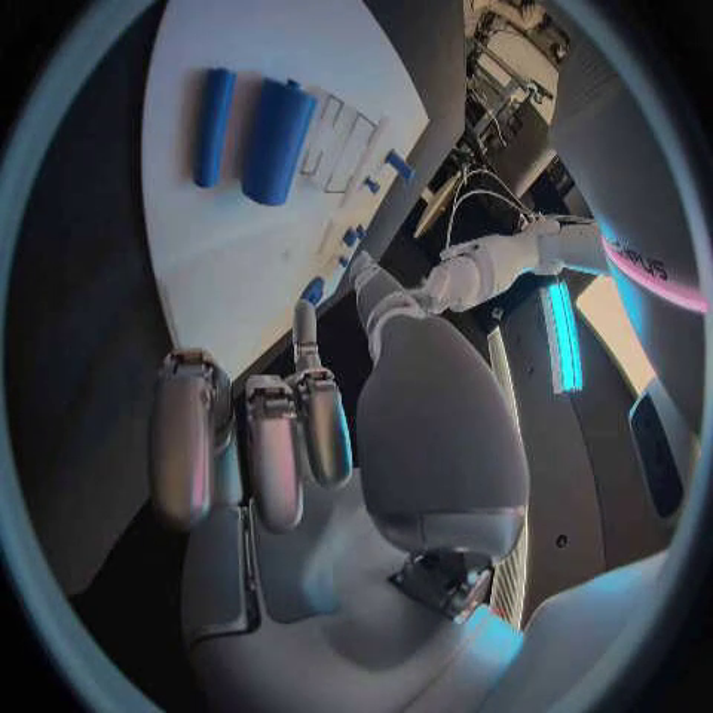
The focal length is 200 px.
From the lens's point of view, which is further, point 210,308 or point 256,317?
point 256,317

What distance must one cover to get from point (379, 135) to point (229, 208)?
184 mm

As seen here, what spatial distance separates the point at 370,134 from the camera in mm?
147

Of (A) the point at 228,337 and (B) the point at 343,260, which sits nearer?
(A) the point at 228,337

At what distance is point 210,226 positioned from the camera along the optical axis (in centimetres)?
10.5

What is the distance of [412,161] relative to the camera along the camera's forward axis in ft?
1.06

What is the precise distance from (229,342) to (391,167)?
0.32 metres

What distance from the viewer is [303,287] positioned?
32.5 cm

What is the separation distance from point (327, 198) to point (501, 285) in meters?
0.37

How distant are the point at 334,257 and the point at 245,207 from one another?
242mm

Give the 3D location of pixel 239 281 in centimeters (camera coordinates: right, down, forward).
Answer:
(-10.8, -5.8, 17.3)

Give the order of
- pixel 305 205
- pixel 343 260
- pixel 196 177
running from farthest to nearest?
pixel 343 260 → pixel 305 205 → pixel 196 177

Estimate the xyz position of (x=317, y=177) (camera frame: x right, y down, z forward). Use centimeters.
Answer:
(-2.9, -12.3, 14.5)

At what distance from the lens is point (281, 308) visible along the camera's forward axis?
302 mm

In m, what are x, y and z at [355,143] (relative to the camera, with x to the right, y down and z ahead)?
(0.004, -0.158, 0.146)

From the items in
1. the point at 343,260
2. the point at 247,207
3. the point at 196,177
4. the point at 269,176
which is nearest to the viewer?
the point at 196,177

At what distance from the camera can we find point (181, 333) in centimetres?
13.7

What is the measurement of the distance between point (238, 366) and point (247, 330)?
72mm

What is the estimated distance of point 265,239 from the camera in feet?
0.55

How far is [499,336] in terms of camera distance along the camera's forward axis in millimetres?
2635

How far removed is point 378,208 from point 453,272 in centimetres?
18.5

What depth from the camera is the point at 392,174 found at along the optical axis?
0.29 meters

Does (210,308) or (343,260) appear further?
(343,260)
